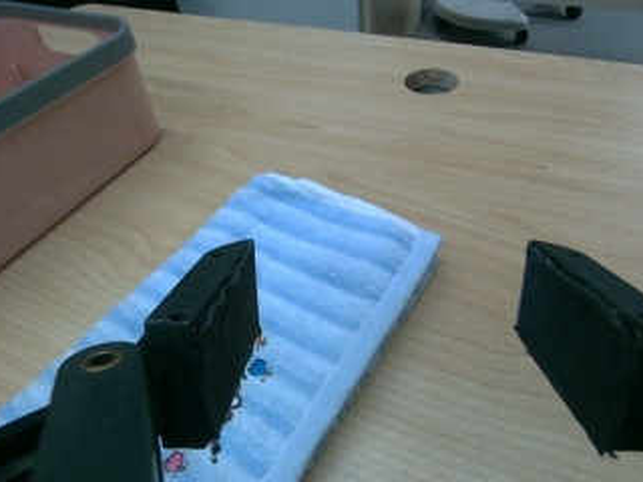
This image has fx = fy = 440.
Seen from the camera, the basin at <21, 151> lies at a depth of 10.6 in.
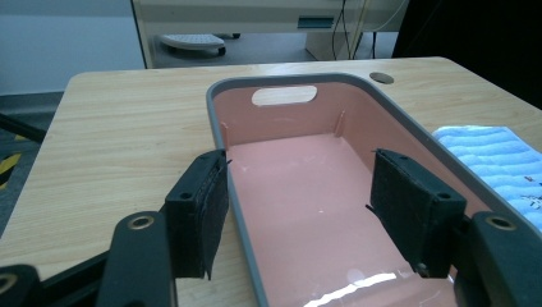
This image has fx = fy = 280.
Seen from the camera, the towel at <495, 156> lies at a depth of 14.3 in.
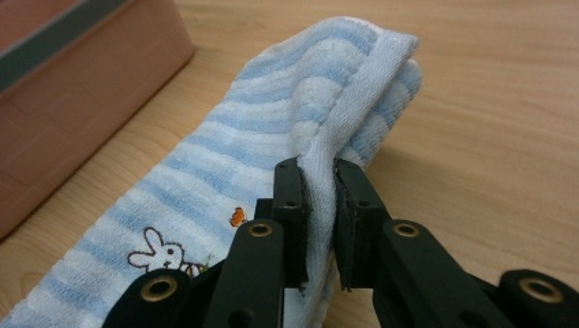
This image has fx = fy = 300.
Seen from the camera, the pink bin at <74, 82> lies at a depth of 8.1 in.
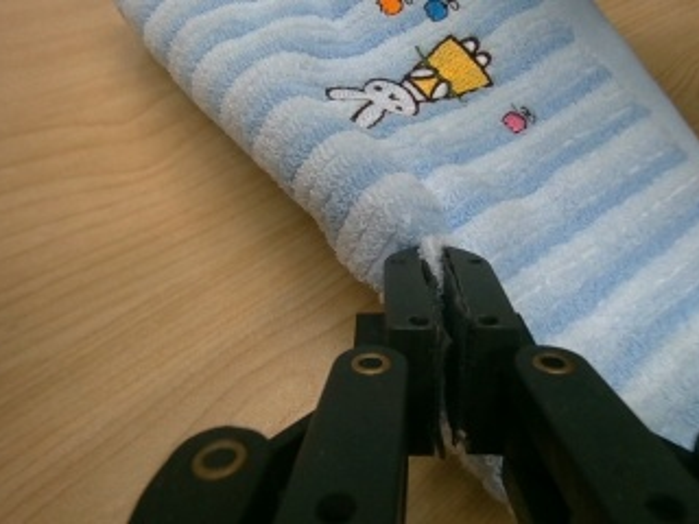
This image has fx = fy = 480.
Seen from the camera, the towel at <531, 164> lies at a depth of 6.5 in.
